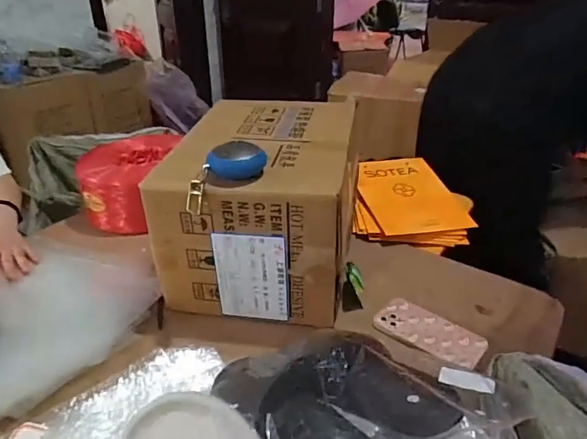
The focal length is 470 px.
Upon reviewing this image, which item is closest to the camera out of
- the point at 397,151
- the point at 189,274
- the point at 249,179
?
the point at 249,179

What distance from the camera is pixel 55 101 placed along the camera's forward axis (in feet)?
6.958

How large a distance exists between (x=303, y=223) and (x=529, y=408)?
0.347 m

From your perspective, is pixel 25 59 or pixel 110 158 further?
pixel 25 59

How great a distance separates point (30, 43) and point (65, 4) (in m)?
0.255

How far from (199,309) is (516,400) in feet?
1.541

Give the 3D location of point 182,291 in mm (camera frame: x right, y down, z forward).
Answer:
(-174, 114, 738)

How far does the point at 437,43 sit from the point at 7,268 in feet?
7.104

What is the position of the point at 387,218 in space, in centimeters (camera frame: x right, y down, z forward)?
(18.7, -0.2, 93.4)

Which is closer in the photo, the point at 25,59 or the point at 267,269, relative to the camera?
the point at 267,269

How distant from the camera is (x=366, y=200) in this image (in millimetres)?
972

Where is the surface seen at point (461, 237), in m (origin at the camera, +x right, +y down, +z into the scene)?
(0.324, 0.035, 0.909)

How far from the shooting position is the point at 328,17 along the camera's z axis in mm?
2631

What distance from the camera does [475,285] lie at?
0.811 metres

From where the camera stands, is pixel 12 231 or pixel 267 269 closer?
pixel 267 269

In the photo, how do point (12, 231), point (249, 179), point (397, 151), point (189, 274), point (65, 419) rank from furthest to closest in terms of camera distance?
point (397, 151) → point (12, 231) → point (189, 274) → point (249, 179) → point (65, 419)

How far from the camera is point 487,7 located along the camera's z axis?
2.071 m

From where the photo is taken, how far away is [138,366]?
589mm

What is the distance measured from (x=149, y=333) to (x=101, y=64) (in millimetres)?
1879

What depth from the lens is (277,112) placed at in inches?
34.29

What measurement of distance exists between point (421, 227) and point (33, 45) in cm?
210.3

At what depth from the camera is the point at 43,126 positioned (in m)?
2.122

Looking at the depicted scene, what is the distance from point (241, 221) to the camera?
25.51 inches
